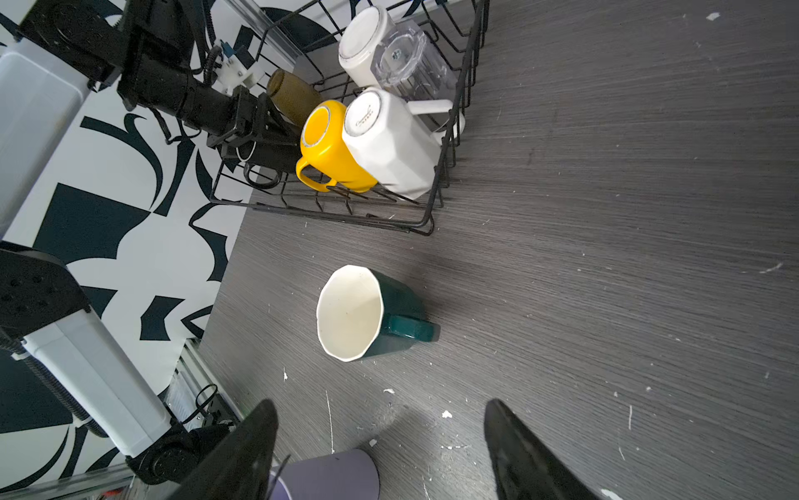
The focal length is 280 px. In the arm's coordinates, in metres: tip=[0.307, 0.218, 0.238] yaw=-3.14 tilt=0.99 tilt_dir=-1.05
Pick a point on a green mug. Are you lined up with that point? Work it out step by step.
Green mug: at (370, 311)
Where the gripper would land, going straight down: (528, 382)
Gap right in the image ≈ -0.156 m
Gap up in the image ≈ 0.069 m
Image right, in the arm's axes = (cos(yaw), sin(yaw)) = (cos(-3.14), sin(-3.14)) = (-1.000, -0.002)
Image up, in the arm's axes = (-sin(yaw), cos(yaw)) = (0.002, -1.000)
Move = gap right × image right + gap up × image up = -0.156 × (-1.000, -0.002) + 0.069 × (0.002, -1.000) = (0.156, -0.069) m
Goal = tip + move = (0.307, 0.218) + (0.156, -0.069) = (0.463, 0.149) m
Distance to move = √(0.156² + (-0.069)²) = 0.171 m
Lined up (within 0.02 m)? 0.171 ≥ 0.02, so no
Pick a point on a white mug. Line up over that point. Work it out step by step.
White mug: at (392, 144)
Where the gripper would land, going straight down: (528, 382)
Gap right in the image ≈ -0.064 m
Gap up in the image ≈ 0.198 m
Image right, in the arm's axes = (cos(yaw), sin(yaw)) = (cos(-3.14), sin(-3.14)) = (-1.000, -0.002)
Image up, in the arm's axes = (-sin(yaw), cos(yaw)) = (0.002, -1.000)
Move = gap right × image right + gap up × image up = -0.064 × (-1.000, -0.002) + 0.198 × (0.002, -1.000) = (0.064, -0.198) m
Goal = tip + move = (0.307, 0.218) + (0.064, -0.198) = (0.371, 0.020) m
Distance to move = √(0.064² + (-0.198)²) = 0.208 m
Lined up already (within 0.02 m)? 0.208 ≥ 0.02, so no
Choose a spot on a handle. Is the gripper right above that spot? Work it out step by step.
Handle: at (406, 327)
Where the gripper would land, going straight down: (528, 382)
Gap right in the image ≈ -0.070 m
Gap up in the image ≈ 0.042 m
Image right, in the arm's axes = (cos(yaw), sin(yaw)) = (cos(-3.14), sin(-3.14)) = (-1.000, -0.002)
Image up, in the arm's axes = (-sin(yaw), cos(yaw)) = (0.002, -1.000)
Move = gap right × image right + gap up × image up = -0.070 × (-1.000, -0.002) + 0.042 × (0.002, -1.000) = (0.070, -0.042) m
Goal = tip + move = (0.307, 0.218) + (0.070, -0.042) = (0.377, 0.176) m
Distance to move = √(0.070² + (-0.042)²) = 0.082 m
Lined up (within 0.02 m)? 0.082 ≥ 0.02, so no
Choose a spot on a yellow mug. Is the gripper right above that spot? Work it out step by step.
Yellow mug: at (326, 153)
Where the gripper would land, going straight down: (528, 382)
Gap right in the image ≈ -0.156 m
Gap up in the image ≈ 0.228 m
Image right, in the arm's axes = (cos(yaw), sin(yaw)) = (cos(-3.14), sin(-3.14)) = (-1.000, -0.002)
Image up, in the arm's axes = (-sin(yaw), cos(yaw)) = (0.002, -1.000)
Move = gap right × image right + gap up × image up = -0.156 × (-1.000, -0.002) + 0.228 × (0.002, -1.000) = (0.156, -0.228) m
Goal = tip + move = (0.307, 0.218) + (0.156, -0.228) = (0.463, -0.010) m
Distance to move = √(0.156² + (-0.228)²) = 0.276 m
Lined up (within 0.02 m)? 0.276 ≥ 0.02, so no
